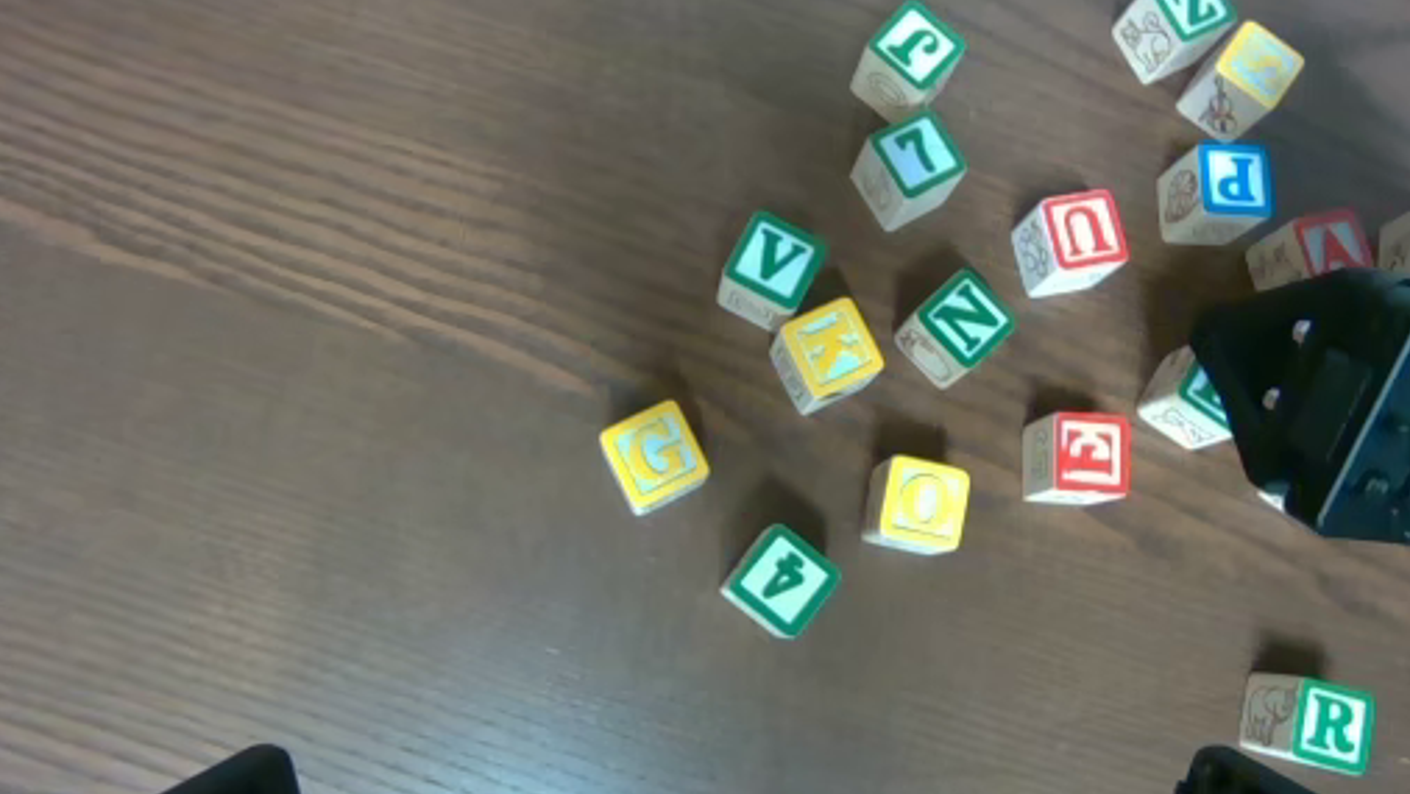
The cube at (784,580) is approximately 3 cm in width.
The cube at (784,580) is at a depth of 32 cm.
